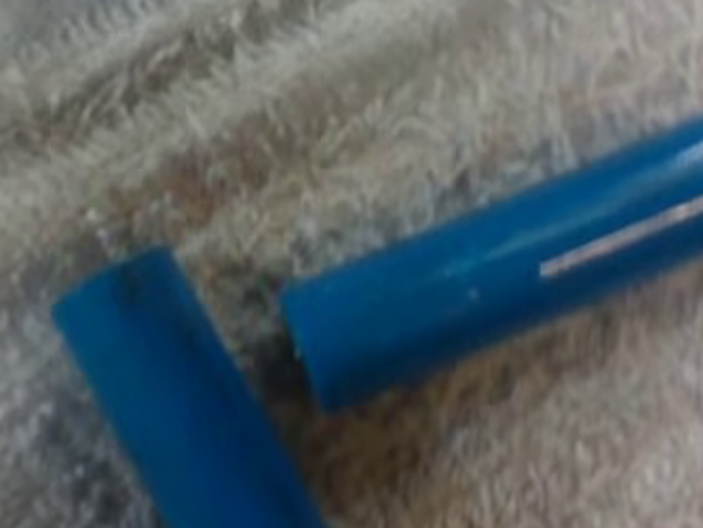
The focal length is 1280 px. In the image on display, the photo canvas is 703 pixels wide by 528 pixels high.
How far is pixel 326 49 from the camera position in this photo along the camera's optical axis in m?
0.183

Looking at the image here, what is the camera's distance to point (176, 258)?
0.179 metres

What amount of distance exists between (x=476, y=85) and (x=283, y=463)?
61 mm

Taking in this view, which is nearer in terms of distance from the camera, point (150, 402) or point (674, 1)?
point (150, 402)

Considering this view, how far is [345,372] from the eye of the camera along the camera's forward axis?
0.549 feet

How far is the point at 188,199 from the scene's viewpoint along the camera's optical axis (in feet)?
0.592

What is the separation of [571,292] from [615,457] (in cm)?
2.6

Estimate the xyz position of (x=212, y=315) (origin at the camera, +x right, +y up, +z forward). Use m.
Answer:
(-0.019, -0.007, 0.179)

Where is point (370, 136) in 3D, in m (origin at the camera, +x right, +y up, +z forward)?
(0.003, 0.018, 0.183)

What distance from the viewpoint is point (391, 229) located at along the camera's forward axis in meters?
0.182

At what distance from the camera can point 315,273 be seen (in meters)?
0.181

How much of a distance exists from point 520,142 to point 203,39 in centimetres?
4.7

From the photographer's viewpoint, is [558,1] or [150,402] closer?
[150,402]

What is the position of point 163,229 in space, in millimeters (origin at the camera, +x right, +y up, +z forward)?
(-26, 5, 180)

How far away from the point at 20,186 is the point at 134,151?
16 mm

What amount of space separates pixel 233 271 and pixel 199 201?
1.1 cm

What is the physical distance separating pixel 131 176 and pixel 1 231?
1.9cm

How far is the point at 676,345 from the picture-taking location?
0.601 feet

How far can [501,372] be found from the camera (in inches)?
7.14

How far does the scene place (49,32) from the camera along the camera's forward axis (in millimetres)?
181
